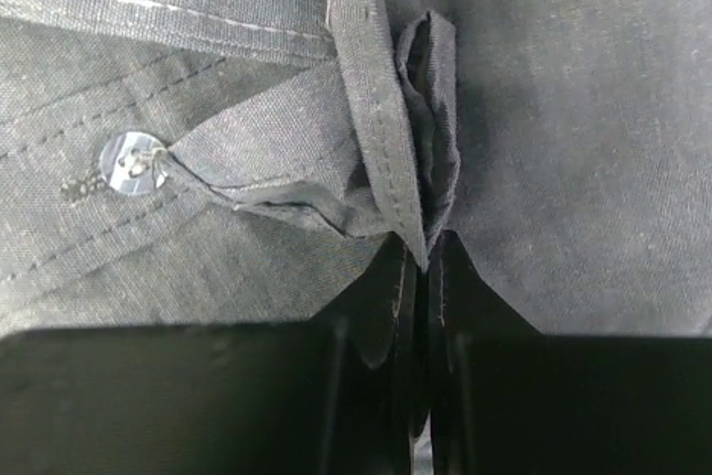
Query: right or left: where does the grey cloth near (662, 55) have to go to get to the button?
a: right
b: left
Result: b
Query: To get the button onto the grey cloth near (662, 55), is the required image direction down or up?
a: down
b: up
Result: b
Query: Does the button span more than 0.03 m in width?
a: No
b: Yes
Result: a
